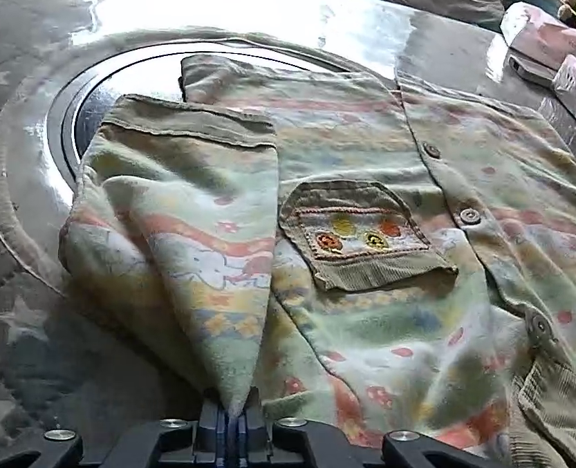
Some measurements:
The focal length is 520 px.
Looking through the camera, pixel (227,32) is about 41.4 centimeters away.
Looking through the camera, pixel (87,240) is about 19.2 centimeters away.
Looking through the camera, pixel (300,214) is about 25.8 centimeters away.
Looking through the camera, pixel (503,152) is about 37.6 centimeters away.
